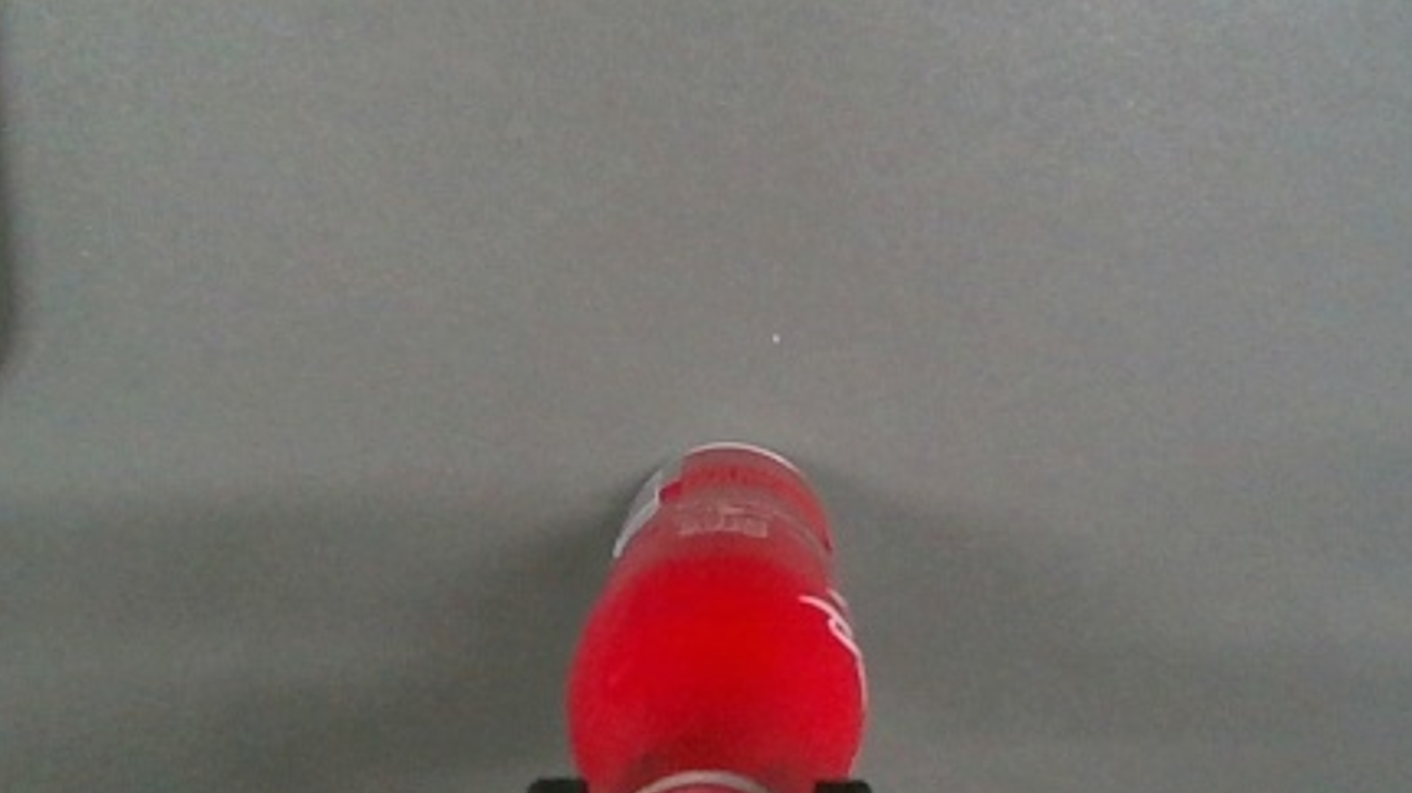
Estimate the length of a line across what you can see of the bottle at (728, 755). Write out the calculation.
Actual size ~ 4.2 cm
Opposite edges: (574, 755), (853, 755)
Size in pixels = 853 - 574 = 279 px
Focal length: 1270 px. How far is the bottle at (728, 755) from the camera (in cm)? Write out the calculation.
Distance from the camera = focal length * actual size / size in pixels = 1270 * 4.2 / 279 = 19.1 cm
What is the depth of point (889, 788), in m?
0.33
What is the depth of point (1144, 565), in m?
0.32
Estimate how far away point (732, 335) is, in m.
0.31
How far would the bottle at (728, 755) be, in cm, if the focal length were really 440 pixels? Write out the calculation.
Distance from the camera = focal length * actual size / size in pixels = 440 * 4.2 / 279 = 6.6 cm
